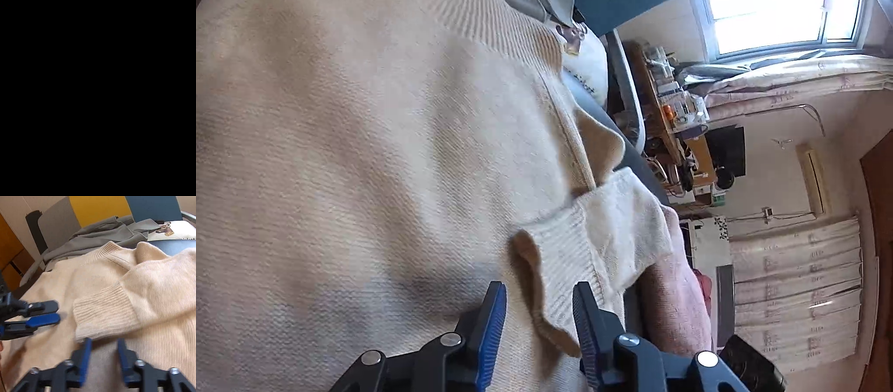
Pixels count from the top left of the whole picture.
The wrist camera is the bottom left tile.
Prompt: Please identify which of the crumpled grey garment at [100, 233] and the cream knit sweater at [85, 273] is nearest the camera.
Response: cream knit sweater

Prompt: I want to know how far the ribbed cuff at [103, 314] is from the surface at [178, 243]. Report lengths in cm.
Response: 29.5

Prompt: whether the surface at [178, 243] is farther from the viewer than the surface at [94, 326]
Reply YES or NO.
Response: YES

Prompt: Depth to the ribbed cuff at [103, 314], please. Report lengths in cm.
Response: 15.0

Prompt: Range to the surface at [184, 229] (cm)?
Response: 43.4

